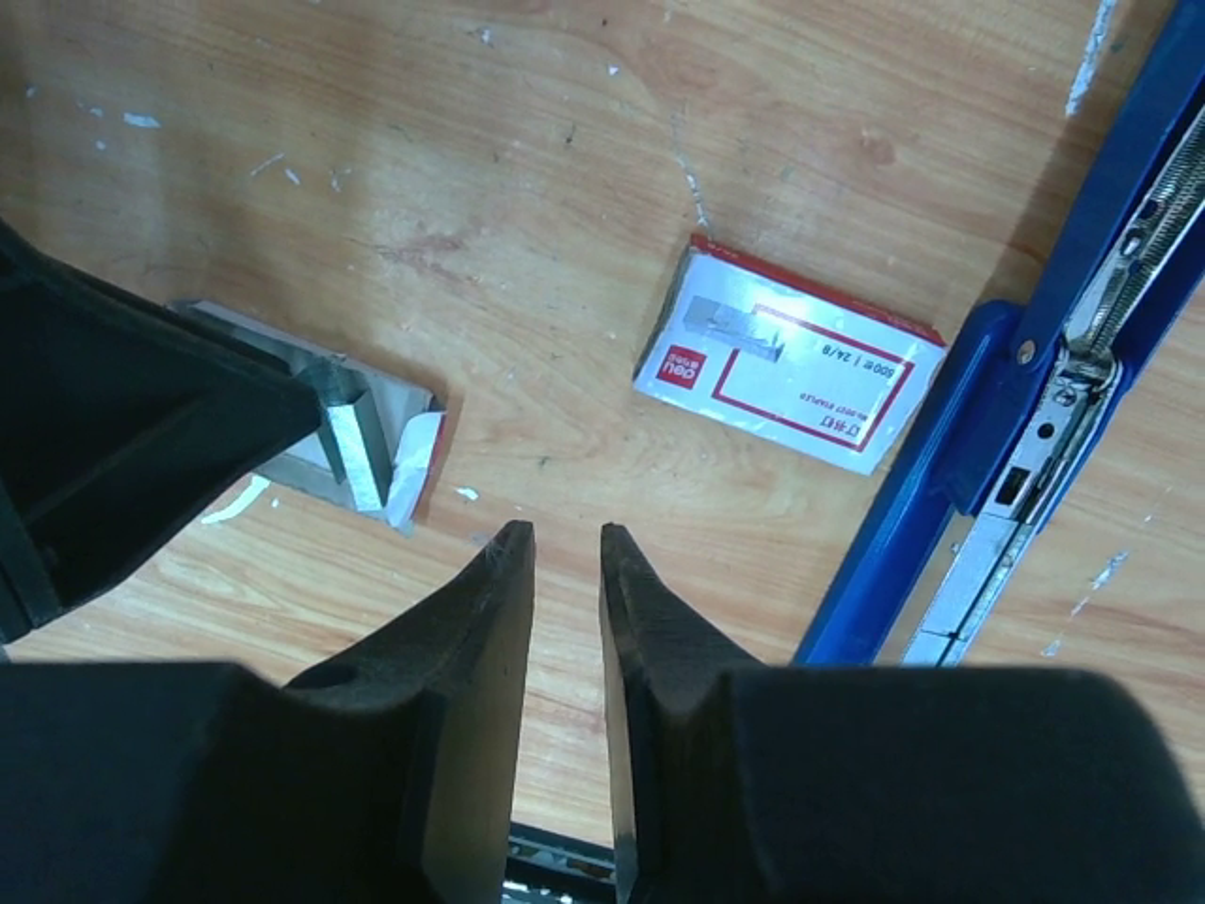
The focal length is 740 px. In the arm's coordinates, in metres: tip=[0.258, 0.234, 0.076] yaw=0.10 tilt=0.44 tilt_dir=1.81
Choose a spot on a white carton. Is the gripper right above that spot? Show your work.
White carton: at (759, 349)
Going straight down, the gripper lands at: (588, 424)
Error right in the image ≈ 0.043 m
Error up in the image ≈ 0.027 m
Image right, in the arm's axes = (cos(yaw), sin(yaw)) = (cos(0.10), sin(0.10)) = (0.995, 0.100)
Image up, in the arm's axes = (-sin(yaw), cos(yaw)) = (-0.100, 0.995)
Move = error right × image right + error up × image up = 0.043 × (0.995, 0.100) + 0.027 × (-0.100, 0.995) = (0.040, 0.031) m
New position = tip + move = (0.258, 0.234) + (0.040, 0.031) = (0.298, 0.265) m
Length of the move = √(0.040² + 0.031²) = 0.051 m
Lined up (within 0.02 m)? 0.051 ≥ 0.02, so no
